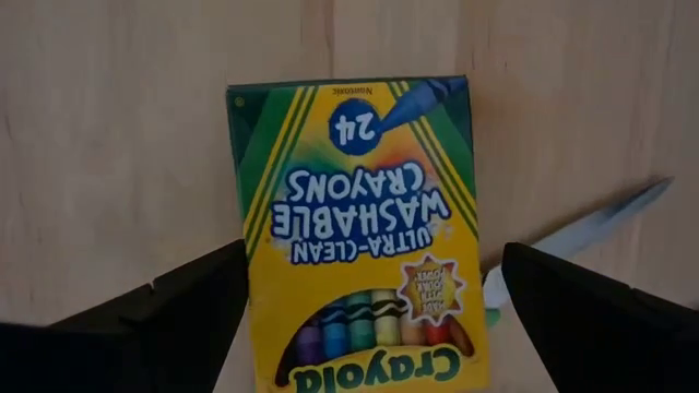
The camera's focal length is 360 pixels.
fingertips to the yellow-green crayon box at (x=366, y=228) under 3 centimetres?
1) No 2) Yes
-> 2)
